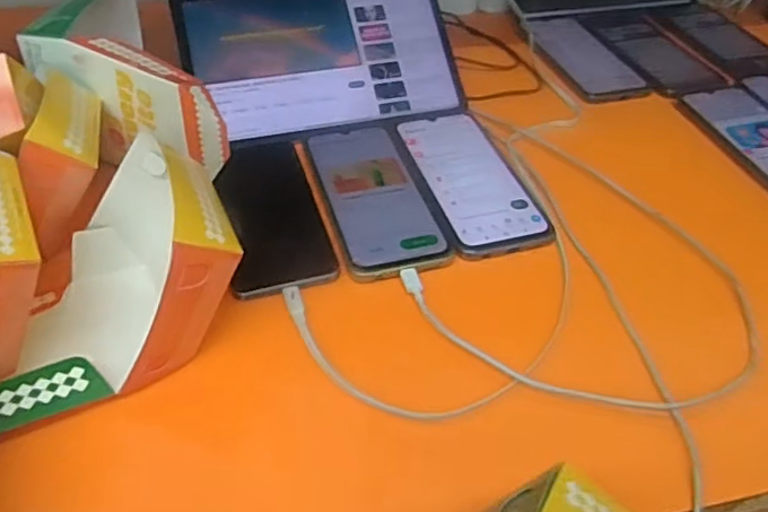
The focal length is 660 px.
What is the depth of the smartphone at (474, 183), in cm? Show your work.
Edges: (440, 116), (514, 249)
Actual span across the line of sight ≈ 12.7 cm
Apparent span = √((514 − 440)² + (249 − 116)²) = 152 px
Distance = focal length × actual span ÷ apparent span = 660 × 12.7 ÷ 152 = 55.1 cm
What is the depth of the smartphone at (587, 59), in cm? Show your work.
Edges: (534, 18), (625, 99)
Actual span across the line of sight ≈ 13.2 cm
Apparent span = √((625 − 534)² + (99 − 18)²) = 122 px
Distance = focal length × actual span ÷ apparent span = 660 × 13.2 ÷ 122 = 71.4 cm
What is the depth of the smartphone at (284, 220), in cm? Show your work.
Edges: (248, 143), (280, 292)
Actual span across the line of sight ≈ 11.9 cm
Apparent span = √((280 − 248)² + (292 − 143)²) = 152 px
Distance = focal length × actual span ÷ apparent span = 660 × 11.9 ÷ 152 = 51.7 cm
